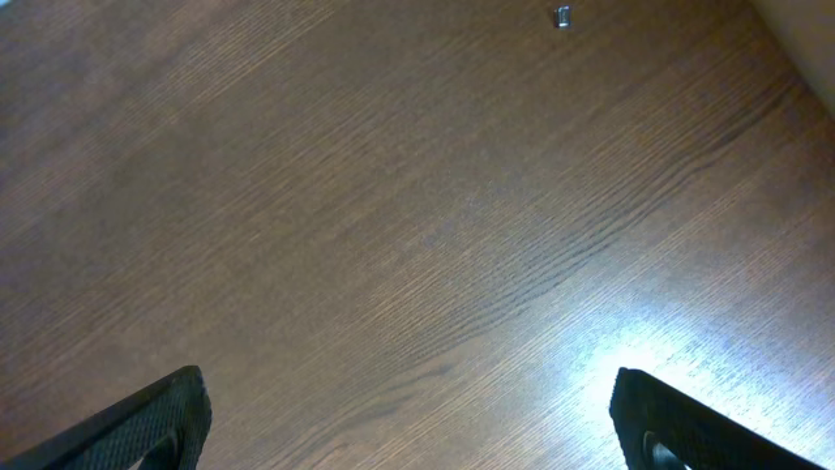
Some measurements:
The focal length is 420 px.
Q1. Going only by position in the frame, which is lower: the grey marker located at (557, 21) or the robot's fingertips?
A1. In the frame, the robot's fingertips appear lower than the grey marker located at (557, 21).

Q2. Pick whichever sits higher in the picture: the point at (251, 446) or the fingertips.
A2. In the picture, the fingertips appear higher than the point at (251, 446).

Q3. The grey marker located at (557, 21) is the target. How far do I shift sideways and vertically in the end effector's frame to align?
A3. Go 11.1 cm to the right and 8.5 cm up.

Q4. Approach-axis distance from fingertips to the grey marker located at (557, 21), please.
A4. About 30.0 cm along the axis.

